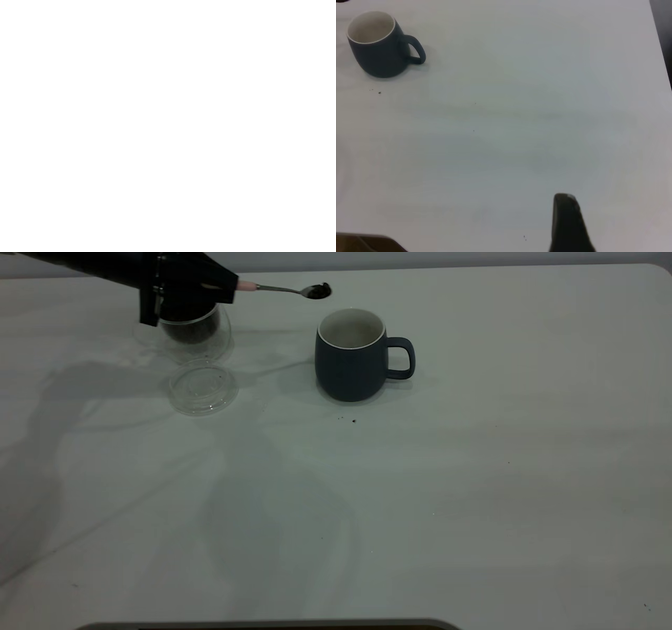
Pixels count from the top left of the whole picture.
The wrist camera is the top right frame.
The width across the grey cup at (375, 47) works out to 4 inches.
